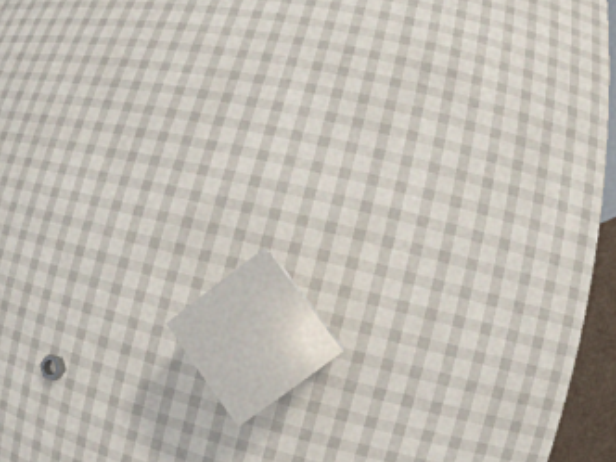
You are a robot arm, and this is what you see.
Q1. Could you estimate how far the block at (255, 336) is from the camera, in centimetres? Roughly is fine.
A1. 24 cm

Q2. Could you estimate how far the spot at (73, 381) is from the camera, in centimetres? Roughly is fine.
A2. 30 cm

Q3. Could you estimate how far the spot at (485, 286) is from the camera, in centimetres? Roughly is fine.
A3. 29 cm

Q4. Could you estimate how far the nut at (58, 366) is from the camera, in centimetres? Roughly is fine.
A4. 30 cm

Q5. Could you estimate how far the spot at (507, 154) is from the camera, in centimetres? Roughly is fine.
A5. 31 cm

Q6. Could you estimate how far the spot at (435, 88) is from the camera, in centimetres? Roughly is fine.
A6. 32 cm

